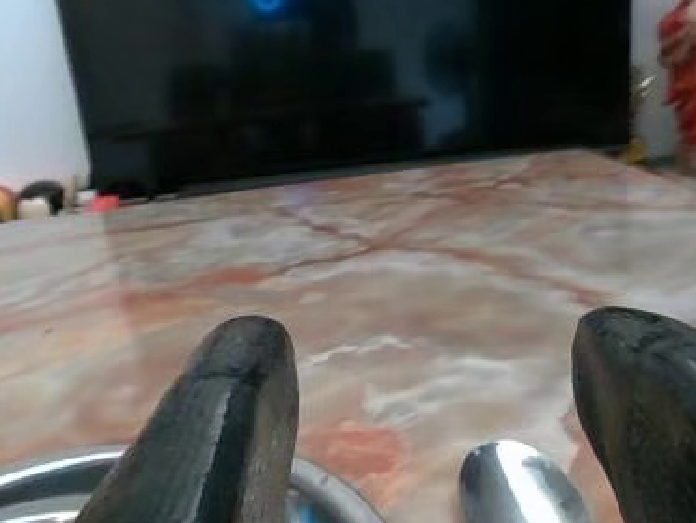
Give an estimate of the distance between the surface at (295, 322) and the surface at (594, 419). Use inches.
15 inches
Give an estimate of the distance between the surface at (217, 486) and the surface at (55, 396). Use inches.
15 inches
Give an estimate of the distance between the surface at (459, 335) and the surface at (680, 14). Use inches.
48 inches
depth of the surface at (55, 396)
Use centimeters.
40 centimeters
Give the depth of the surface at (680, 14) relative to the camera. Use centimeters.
139 centimeters
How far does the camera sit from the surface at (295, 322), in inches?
18 inches
